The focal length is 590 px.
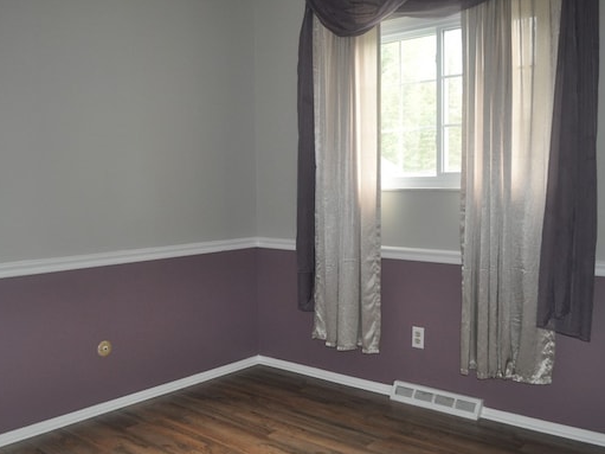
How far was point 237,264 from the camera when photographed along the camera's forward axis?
12.9ft

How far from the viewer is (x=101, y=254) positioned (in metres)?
3.17

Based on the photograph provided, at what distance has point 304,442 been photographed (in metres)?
2.87

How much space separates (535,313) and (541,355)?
20 centimetres

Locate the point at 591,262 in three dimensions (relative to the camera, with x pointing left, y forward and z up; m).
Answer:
(-1.28, 2.65, -0.16)

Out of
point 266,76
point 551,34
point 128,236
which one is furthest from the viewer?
point 266,76

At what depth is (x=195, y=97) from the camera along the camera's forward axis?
12.0 ft

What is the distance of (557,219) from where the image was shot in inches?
106

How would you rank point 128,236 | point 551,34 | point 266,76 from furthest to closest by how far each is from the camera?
point 266,76, point 128,236, point 551,34

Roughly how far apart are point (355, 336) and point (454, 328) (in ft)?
1.81

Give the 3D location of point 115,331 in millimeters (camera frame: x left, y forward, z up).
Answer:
(1037, 3250, -578)

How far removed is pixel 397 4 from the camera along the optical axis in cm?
305

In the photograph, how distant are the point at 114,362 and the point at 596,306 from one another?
249 cm

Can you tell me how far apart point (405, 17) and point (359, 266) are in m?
1.40

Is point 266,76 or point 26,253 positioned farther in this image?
point 266,76

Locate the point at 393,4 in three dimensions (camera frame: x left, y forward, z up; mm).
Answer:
(-467, 3055, 1141)

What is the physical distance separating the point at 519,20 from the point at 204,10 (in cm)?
189

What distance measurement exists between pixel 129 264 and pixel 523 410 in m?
2.23

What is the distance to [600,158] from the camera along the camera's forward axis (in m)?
2.73

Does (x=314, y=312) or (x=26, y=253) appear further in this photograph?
(x=314, y=312)

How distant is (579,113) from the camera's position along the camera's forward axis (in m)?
2.63

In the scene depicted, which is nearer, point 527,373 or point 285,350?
point 527,373

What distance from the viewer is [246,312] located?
4018mm
